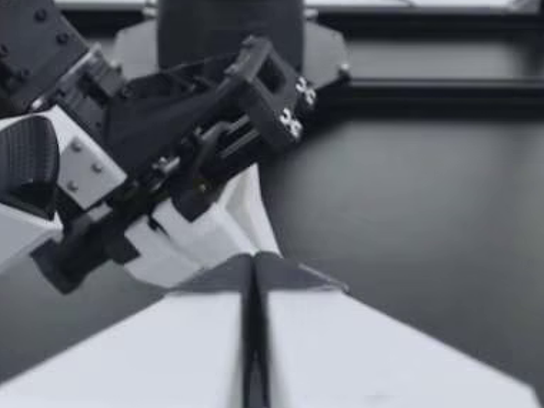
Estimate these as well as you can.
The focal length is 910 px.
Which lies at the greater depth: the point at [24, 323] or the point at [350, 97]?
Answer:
the point at [350, 97]
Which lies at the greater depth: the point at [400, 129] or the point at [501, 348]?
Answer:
the point at [400, 129]
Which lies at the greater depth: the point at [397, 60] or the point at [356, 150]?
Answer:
the point at [397, 60]
